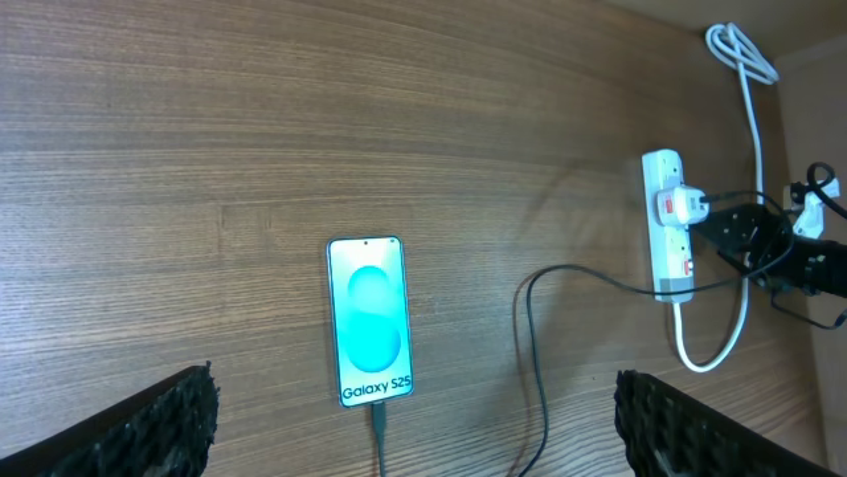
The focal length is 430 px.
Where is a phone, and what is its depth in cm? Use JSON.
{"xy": [368, 304], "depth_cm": 38.3}
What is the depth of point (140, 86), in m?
0.326
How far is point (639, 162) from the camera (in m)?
0.593
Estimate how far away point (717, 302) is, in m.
0.645
